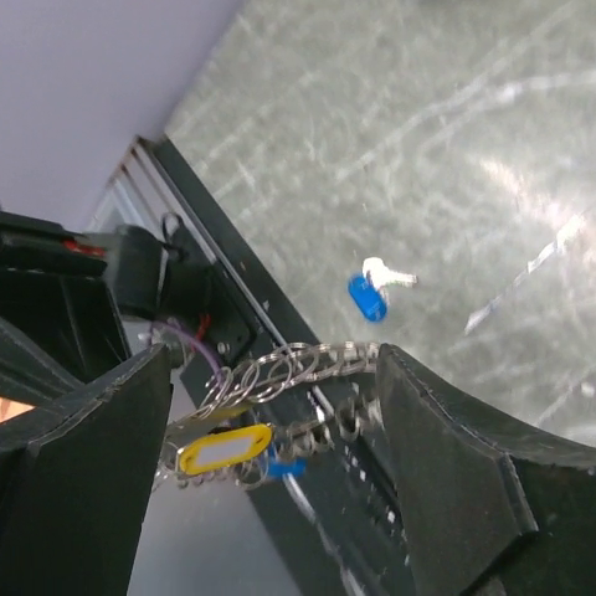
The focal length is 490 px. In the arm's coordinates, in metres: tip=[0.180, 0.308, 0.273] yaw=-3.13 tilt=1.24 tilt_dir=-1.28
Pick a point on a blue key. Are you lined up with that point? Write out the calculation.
Blue key: pixel (370, 303)
Spot straight below the gripper: (519, 397)
Error right in the image ≈ -0.111 m
Error up in the image ≈ 0.085 m
Image right, in the arm's axes = (cos(yaw), sin(yaw)) = (cos(-3.13), sin(-3.13)) = (-1.000, -0.012)
Image up, in the arm's axes = (-sin(yaw), cos(yaw)) = (0.012, -1.000)
Move = error right × image right + error up × image up = -0.111 × (-1.000, -0.012) + 0.085 × (0.012, -1.000) = (0.112, -0.084) m
Goal = tip + move = (0.180, 0.308) + (0.112, -0.084) = (0.292, 0.224) m
Distance to move = √(0.112² + (-0.084)²) = 0.140 m
Lined up (within 0.02 m)? 0.140 ≥ 0.02, so no
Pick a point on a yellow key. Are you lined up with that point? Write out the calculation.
Yellow key: pixel (229, 447)
Spot straight below the gripper: (519, 397)
Error right in the image ≈ -0.067 m
Error up in the image ≈ -0.029 m
Image right, in the arm's axes = (cos(yaw), sin(yaw)) = (cos(-3.13), sin(-3.13)) = (-1.000, -0.012)
Image up, in the arm's axes = (-sin(yaw), cos(yaw)) = (0.012, -1.000)
Move = error right × image right + error up × image up = -0.067 × (-1.000, -0.012) + (-0.029) × (0.012, -1.000) = (0.067, 0.030) m
Goal = tip + move = (0.180, 0.308) + (0.067, 0.030) = (0.247, 0.338) m
Distance to move = √(0.067² + 0.030²) = 0.073 m
Lined up (within 0.02 m)? 0.073 ≥ 0.02, so no
